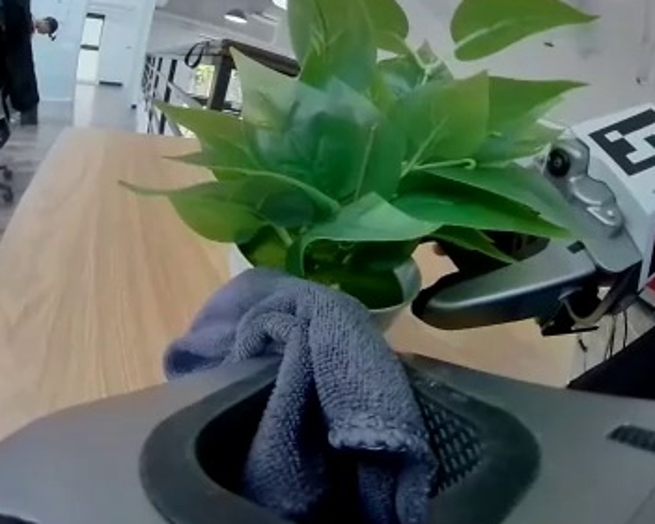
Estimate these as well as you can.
Pixel x=433, y=314 lies at roughly 0.131 meters from the camera.
As far as I can tell, pixel x=538, y=269 is 0.125 meters from the camera.
Taking depth into account, pixel x=84, y=234 and pixel x=111, y=258 are 0.051 meters apart.
The segment joining pixel x=538, y=269 and pixel x=575, y=114 has a length of 6.071 meters.
